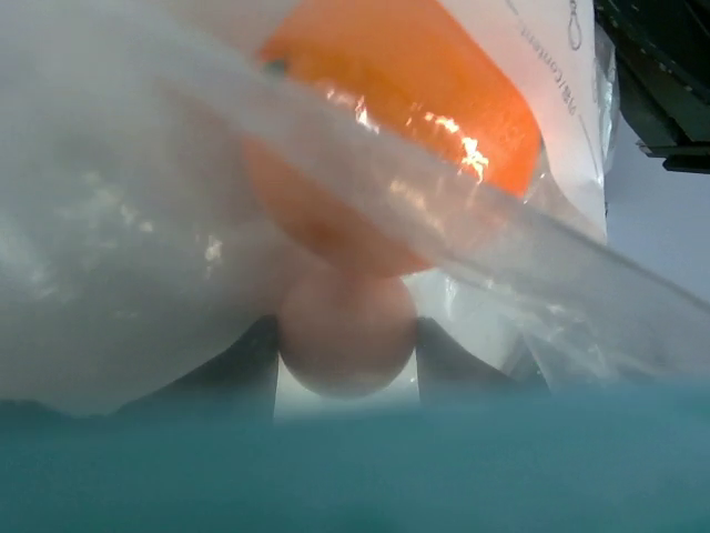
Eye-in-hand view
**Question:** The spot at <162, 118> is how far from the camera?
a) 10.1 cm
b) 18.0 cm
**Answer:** a)

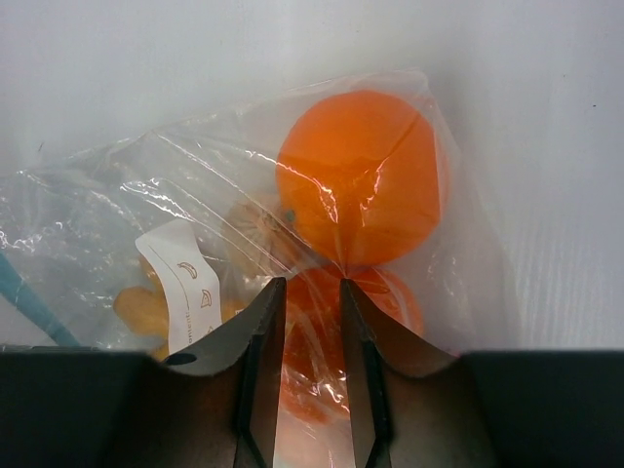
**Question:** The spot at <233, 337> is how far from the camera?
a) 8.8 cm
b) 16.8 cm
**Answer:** a)

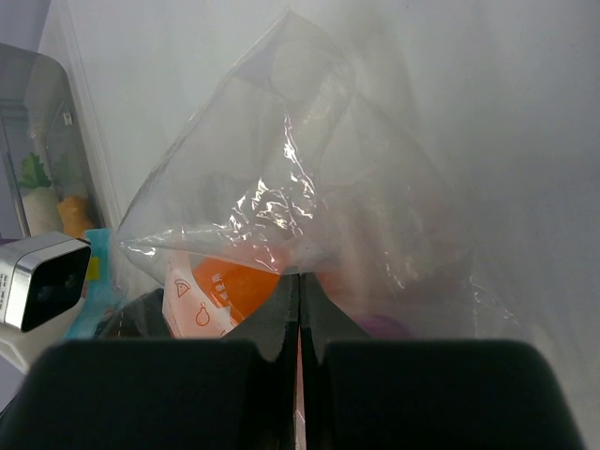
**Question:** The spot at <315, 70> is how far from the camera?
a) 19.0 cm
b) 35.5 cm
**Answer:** a)

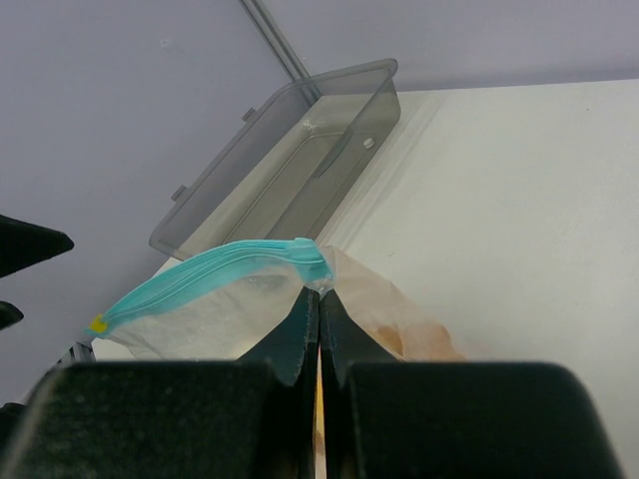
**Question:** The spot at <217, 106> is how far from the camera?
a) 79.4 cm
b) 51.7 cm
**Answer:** a)

